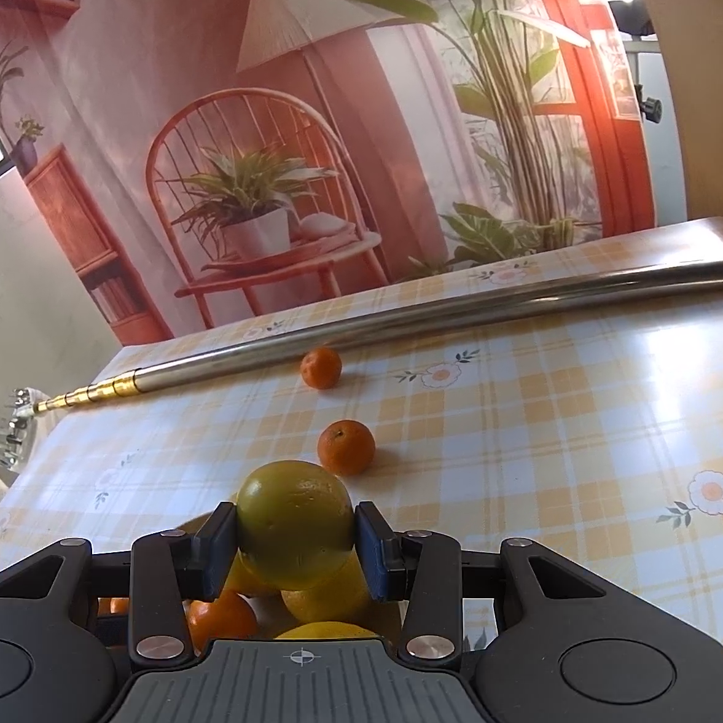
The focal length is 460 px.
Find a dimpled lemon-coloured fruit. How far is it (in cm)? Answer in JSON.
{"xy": [295, 515], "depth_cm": 12.5}
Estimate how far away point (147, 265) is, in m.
0.949
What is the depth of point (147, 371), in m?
0.517
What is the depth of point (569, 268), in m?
0.379
